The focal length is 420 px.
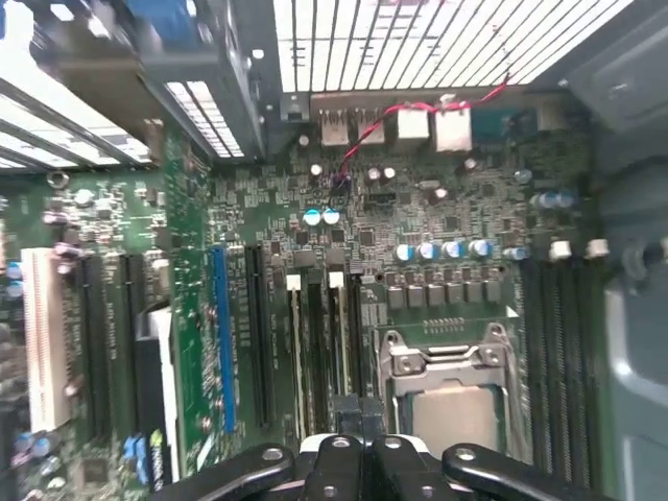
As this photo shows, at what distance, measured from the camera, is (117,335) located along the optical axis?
0.679ft

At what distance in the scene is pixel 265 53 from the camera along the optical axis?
5.62 inches

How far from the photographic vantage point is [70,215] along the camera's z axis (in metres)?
0.206

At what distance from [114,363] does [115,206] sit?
3.13 inches

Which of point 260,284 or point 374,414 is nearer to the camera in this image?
point 374,414

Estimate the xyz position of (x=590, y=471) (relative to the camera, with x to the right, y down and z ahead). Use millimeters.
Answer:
(140, 116, 221)

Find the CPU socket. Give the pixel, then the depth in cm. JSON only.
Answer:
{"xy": [449, 403], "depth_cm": 21.2}

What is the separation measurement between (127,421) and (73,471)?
1.44 inches

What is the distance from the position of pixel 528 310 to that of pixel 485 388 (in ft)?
0.158

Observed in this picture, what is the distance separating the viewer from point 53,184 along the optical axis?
0.675ft

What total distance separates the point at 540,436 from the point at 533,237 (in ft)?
0.352

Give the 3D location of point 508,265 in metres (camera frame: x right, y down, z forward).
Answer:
(0.095, 0.005, 0.222)

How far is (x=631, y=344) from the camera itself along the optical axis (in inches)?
8.49

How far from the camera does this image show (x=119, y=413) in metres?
0.206

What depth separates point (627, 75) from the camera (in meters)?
0.152

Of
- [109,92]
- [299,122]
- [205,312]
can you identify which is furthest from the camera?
[299,122]

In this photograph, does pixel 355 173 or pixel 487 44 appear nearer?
pixel 487 44

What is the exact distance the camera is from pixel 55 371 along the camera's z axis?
195 millimetres
